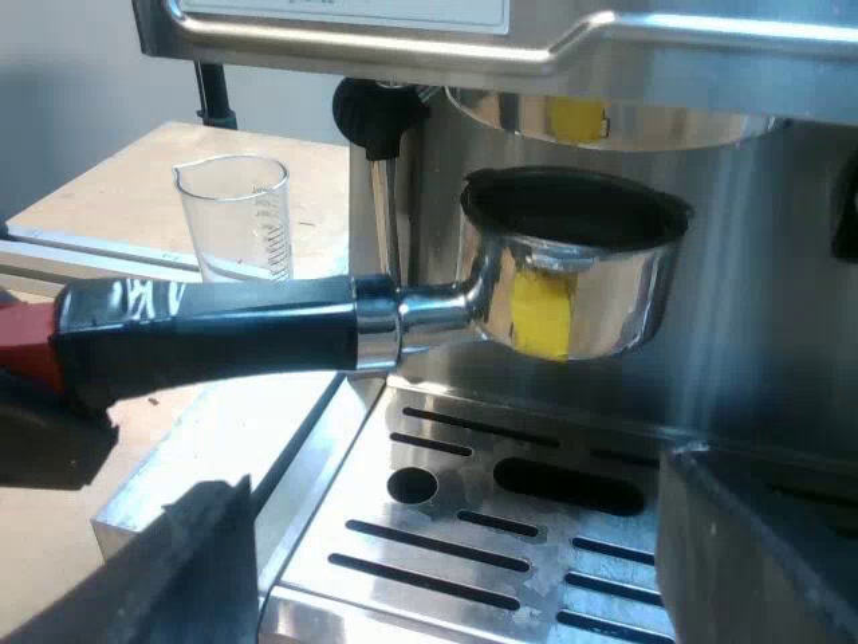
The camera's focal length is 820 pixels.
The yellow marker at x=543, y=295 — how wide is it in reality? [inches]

0.6 in

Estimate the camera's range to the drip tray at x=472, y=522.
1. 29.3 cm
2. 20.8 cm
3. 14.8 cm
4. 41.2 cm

1

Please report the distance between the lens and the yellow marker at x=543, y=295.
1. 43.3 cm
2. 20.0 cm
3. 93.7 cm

2

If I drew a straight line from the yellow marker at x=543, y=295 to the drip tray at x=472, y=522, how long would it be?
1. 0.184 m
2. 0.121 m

2

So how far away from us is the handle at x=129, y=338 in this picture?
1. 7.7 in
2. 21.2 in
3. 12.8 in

1

